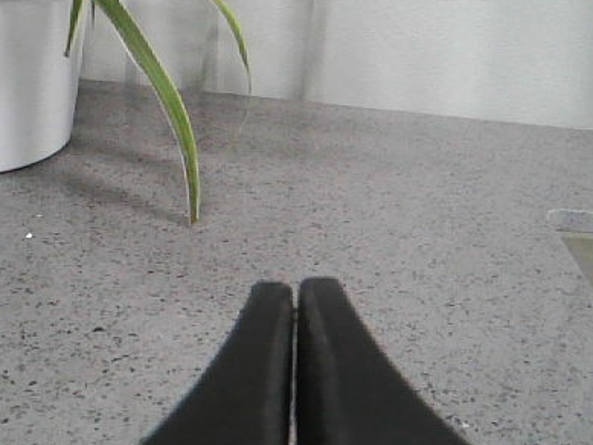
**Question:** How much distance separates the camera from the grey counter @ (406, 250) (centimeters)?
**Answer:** 42.3

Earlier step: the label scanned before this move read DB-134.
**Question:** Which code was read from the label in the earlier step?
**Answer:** DB-134

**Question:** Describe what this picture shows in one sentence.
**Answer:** Two dark gripper fingers reach over a speckled grey surface, with long green leaves hanging beside a white rounded container at the upper left and a pale wall behind.

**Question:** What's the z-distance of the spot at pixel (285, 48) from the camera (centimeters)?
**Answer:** 63.6

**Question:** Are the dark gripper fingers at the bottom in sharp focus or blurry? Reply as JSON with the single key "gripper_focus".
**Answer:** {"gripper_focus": "blurry"}

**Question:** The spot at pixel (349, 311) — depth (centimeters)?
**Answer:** 10.6

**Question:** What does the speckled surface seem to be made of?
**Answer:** Stone or a stone-like composite

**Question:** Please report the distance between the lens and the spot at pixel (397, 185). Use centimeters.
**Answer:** 50.5

